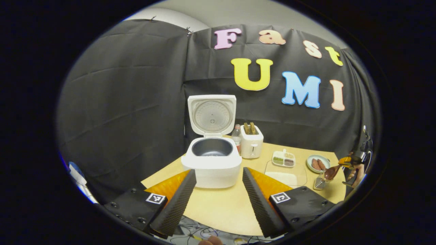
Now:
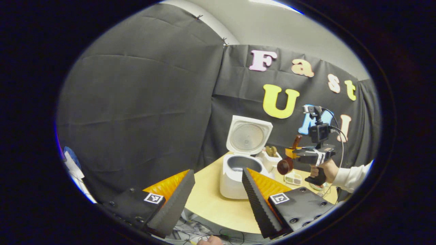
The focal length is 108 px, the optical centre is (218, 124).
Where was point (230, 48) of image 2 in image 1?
[194, 34]
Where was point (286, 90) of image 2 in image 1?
[257, 60]
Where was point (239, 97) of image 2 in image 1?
[209, 77]
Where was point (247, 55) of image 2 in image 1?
[211, 37]
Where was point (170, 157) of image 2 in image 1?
[155, 151]
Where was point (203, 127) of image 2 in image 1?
[181, 115]
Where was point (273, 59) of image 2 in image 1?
[237, 34]
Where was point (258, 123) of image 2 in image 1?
[219, 98]
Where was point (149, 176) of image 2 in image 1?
[140, 172]
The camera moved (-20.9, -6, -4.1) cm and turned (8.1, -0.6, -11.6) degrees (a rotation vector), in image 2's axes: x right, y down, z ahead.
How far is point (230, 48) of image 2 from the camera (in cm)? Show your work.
Same point in image 1: (194, 34)
Lens distortion: too large to triangulate
Estimated depth ≈ 112.5 cm
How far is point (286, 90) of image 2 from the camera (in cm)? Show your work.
Same point in image 1: (257, 60)
Lens distortion: too large to triangulate
Estimated depth ≈ 85.3 cm
